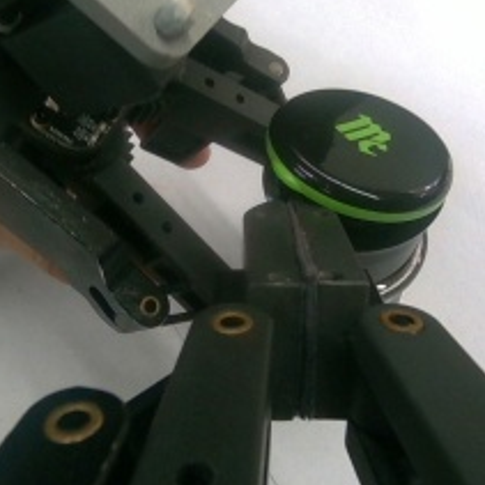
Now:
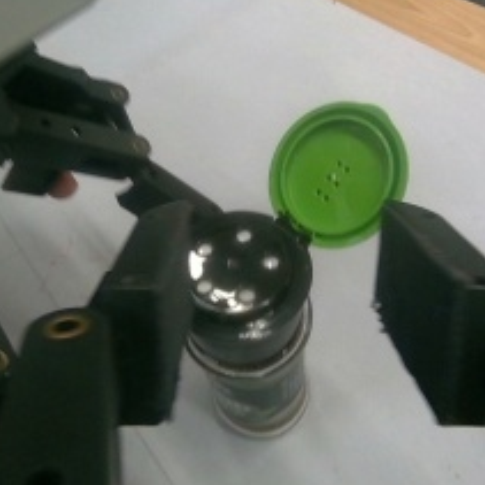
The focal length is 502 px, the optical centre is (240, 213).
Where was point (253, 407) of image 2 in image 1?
hidden
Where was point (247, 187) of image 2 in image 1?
hidden
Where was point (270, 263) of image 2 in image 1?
moved
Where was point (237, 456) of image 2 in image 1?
hidden
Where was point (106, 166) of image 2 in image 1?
moved
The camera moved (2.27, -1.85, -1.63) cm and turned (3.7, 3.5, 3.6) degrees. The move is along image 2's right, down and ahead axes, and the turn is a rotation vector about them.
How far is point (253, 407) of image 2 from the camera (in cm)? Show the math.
Match in image 1: hidden, so can't triangulate
Depth ≈ 17.6 cm
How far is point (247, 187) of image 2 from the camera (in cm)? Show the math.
Match in image 1: hidden, so can't triangulate
Depth ≈ 29.0 cm
